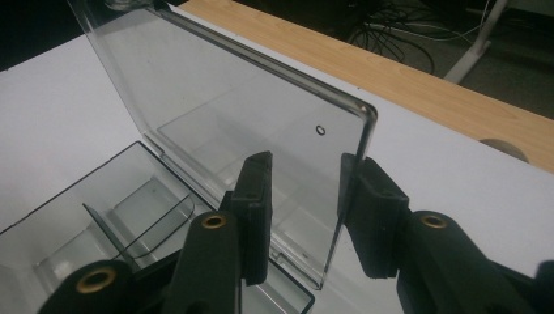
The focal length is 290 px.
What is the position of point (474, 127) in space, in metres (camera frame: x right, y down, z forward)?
(0.211, -0.031, 0.301)

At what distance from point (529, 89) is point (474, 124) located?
135.6 cm

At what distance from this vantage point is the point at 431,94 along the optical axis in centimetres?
33.5

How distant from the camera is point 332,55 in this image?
0.393m

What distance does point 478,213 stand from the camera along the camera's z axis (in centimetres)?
22.3

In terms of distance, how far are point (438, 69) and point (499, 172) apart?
1432 mm

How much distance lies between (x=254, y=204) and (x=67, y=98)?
37.7cm

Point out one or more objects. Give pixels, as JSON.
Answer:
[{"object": "raised lid", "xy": [248, 123]}]

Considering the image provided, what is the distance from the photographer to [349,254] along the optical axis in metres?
0.210

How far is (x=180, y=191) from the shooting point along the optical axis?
24.7 cm

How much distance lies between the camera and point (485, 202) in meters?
0.228

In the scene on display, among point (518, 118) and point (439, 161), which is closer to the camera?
point (439, 161)

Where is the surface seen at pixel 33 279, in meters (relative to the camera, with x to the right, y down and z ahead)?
(-0.183, 0.092, 0.212)

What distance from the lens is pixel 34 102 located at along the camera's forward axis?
0.342 meters

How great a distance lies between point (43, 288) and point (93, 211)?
0.061 metres

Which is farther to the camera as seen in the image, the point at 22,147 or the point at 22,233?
the point at 22,147

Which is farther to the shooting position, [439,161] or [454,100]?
[454,100]

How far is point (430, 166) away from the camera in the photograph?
0.826 ft
